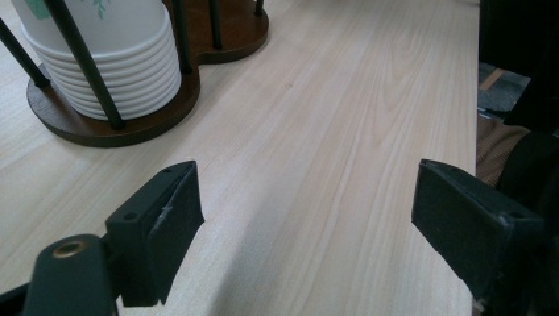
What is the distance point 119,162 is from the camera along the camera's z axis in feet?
0.560

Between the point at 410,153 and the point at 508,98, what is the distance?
1.462 metres

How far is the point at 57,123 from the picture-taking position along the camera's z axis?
0.557 feet

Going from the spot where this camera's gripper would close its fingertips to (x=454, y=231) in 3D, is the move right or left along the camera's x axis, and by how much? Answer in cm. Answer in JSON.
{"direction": "right", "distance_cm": 3.7}

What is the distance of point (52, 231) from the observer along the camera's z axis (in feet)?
0.471

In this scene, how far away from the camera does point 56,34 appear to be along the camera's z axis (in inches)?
5.16

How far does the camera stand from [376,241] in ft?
0.535

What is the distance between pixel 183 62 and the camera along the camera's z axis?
7.87 inches

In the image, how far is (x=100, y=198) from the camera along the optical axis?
0.514ft

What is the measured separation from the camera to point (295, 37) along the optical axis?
269mm

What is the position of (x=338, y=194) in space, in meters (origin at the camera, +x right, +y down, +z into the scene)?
(0.036, 0.022, 0.178)

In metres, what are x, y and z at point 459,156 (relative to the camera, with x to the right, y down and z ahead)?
(0.132, -0.002, 0.209)

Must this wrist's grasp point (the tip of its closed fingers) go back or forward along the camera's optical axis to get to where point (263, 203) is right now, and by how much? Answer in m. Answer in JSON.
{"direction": "forward", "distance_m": 0.054}

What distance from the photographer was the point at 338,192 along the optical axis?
178 millimetres

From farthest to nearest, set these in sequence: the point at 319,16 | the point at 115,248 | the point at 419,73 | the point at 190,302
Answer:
the point at 319,16, the point at 419,73, the point at 190,302, the point at 115,248

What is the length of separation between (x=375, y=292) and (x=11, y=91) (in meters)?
0.260

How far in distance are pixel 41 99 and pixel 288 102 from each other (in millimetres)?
161

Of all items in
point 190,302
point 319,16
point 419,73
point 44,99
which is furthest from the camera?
point 319,16

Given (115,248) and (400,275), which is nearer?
(115,248)

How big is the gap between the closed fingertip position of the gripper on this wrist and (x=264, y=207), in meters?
0.060

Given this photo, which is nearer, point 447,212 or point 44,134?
point 447,212

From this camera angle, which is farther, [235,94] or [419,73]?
[419,73]

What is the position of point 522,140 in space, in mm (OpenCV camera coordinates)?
(260, -19, 303)

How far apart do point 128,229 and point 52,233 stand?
0.115m

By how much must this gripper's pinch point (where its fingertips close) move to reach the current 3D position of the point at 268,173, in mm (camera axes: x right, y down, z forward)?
(-17, 2, 67)

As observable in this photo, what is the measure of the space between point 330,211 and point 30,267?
15.2cm

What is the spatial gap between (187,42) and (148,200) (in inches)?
5.92
